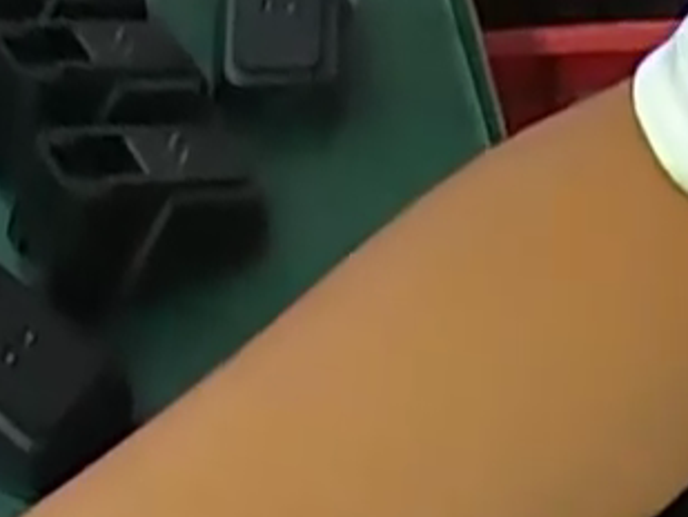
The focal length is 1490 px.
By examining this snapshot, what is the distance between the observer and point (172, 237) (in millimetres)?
408

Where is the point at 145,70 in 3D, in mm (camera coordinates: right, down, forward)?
(-59, -56, 437)

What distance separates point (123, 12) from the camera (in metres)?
0.459

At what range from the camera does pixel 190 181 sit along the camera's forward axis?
40.3 cm

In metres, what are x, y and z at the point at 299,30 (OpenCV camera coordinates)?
(-0.014, -0.070, 0.453)

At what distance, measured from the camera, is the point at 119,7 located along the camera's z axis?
18.02 inches

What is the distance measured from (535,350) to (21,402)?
4.96 inches

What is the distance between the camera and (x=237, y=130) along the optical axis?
1.450ft

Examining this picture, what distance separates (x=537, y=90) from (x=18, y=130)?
37.0cm

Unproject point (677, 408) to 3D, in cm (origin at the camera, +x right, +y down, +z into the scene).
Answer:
(8.2, 3.7, 36.5)

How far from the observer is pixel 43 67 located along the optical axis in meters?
0.413

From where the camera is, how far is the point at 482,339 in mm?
348

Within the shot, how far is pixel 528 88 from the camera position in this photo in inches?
28.58

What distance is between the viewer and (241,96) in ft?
1.471

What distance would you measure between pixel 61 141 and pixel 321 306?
0.103 meters

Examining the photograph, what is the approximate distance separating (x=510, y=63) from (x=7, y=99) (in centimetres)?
34.3
